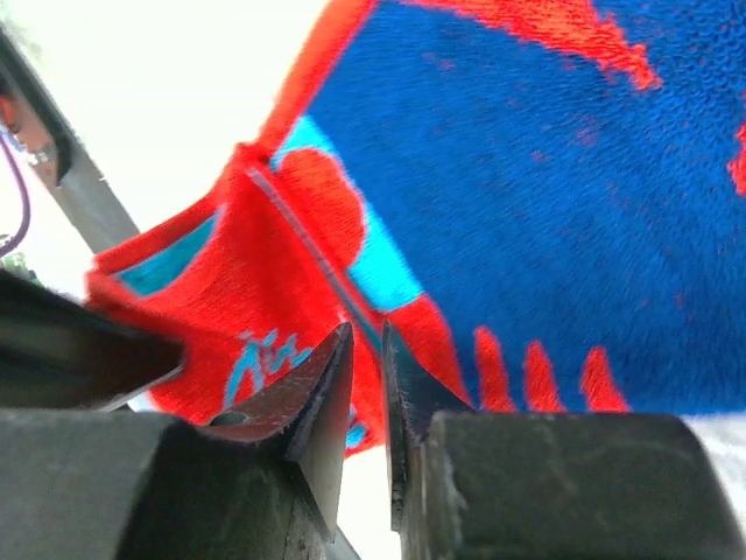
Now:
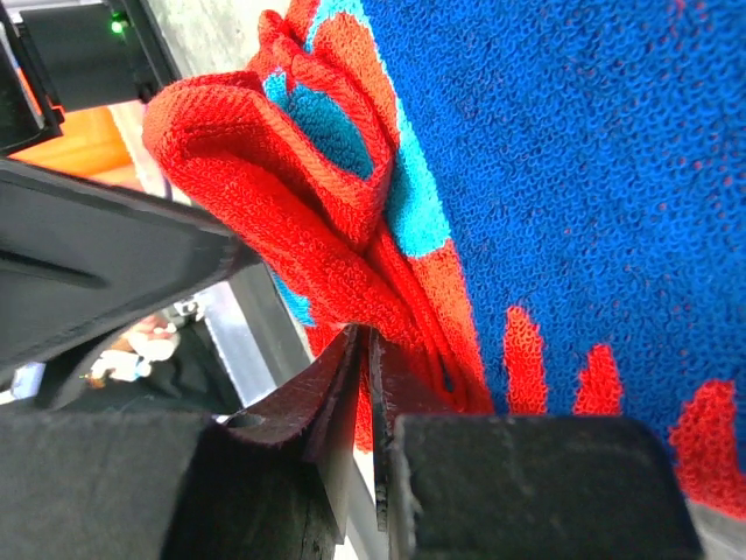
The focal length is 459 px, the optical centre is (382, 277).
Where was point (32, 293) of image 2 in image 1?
out of view
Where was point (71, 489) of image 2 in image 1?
on the gripper
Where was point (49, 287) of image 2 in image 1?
out of view
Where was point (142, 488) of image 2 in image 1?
on the gripper
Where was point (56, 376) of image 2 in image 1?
out of view
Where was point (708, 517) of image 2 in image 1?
on the gripper
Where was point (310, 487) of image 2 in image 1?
on the gripper
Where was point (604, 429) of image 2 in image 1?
on the gripper
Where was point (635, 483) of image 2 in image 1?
on the gripper
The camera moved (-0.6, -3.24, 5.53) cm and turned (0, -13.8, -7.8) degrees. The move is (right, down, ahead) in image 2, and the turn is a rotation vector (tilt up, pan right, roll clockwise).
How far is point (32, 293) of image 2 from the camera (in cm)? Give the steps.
Same point in image 1: out of view, so can't triangulate
Estimated depth ≈ 12.0 cm
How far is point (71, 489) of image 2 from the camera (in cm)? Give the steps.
Same point in image 1: it moves with the camera, so can't triangulate
Estimated depth ≈ 3.1 cm
